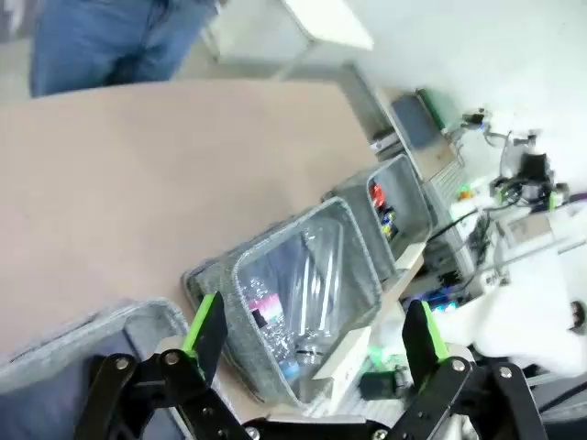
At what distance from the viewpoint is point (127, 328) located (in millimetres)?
311

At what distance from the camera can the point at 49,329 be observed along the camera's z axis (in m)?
0.271

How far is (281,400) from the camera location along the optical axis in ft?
1.255

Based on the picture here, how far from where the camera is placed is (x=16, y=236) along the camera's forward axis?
28.0 cm

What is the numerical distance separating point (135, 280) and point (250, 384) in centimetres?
19.7

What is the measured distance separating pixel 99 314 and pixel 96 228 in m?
0.111

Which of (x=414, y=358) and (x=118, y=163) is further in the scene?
(x=118, y=163)

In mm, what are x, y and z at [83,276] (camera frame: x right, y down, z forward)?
(-232, 56, 329)

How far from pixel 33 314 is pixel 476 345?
749mm

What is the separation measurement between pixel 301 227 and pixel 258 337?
266 millimetres

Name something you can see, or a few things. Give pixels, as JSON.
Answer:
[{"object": "red can", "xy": [376, 192]}]

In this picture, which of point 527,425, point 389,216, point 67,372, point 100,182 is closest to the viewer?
point 527,425

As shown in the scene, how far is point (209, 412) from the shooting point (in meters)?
0.076

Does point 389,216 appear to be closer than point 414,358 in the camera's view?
No

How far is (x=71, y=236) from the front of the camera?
1.106ft

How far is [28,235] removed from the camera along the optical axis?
11.55 inches

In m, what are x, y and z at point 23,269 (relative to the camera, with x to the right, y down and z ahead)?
(-0.279, 0.044, 0.274)

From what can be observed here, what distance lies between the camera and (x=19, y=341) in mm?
239
